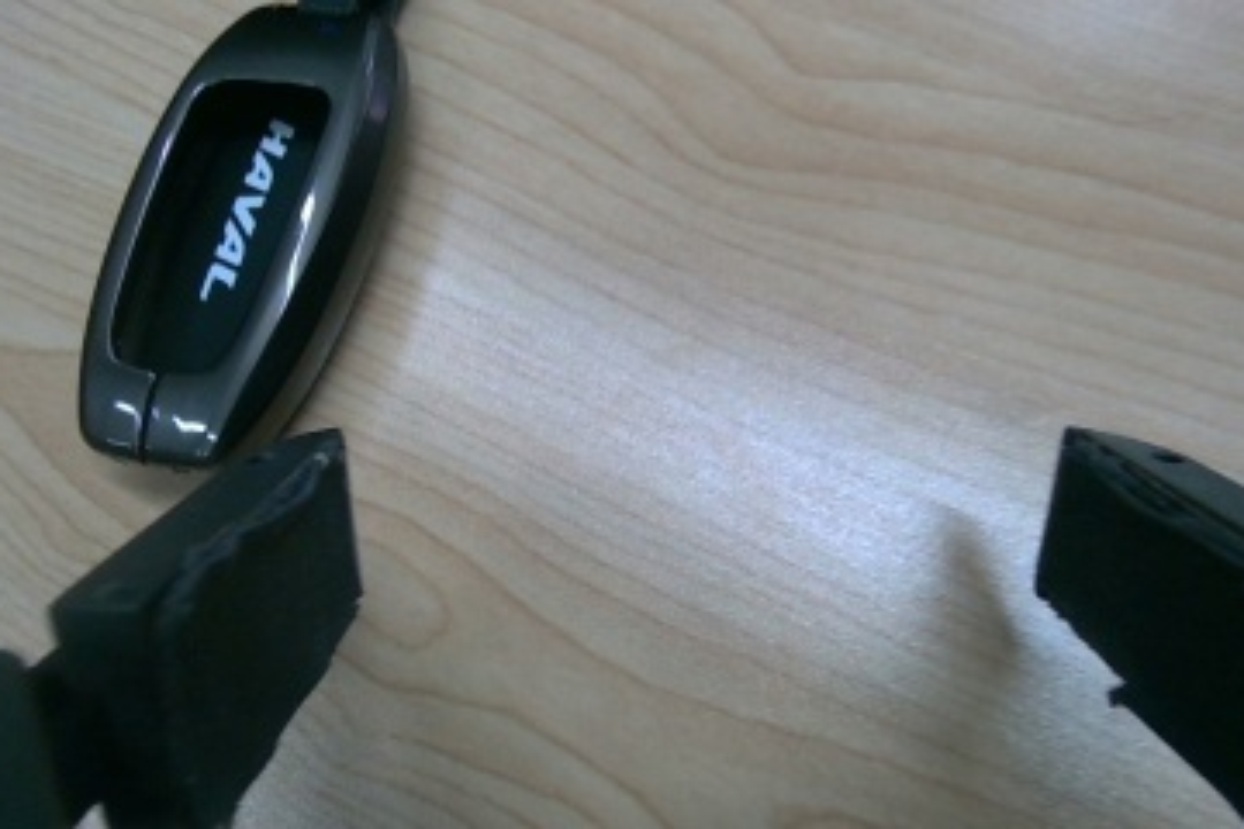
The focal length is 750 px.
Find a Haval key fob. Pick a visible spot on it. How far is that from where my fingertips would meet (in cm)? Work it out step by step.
Where the fingertips would meet: at (690, 457), depth ≈ 11.2 cm
Haval key fob: at (236, 253), depth ≈ 12.7 cm
Forward = object depth - fingertip depth = 12.7 - 11.2 = 1.5 cm
Right of the fingertips ≈ -7.6 cm
Down from the fingertips ≈ -3.4 cm
Straight-line distance = √(forward² + right² + down²) = √(1.5² + (-7.6)² + (-3.4)²) = 8.5 cm
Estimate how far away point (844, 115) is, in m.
0.140
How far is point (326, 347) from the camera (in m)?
0.121
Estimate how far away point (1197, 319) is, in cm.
12.1
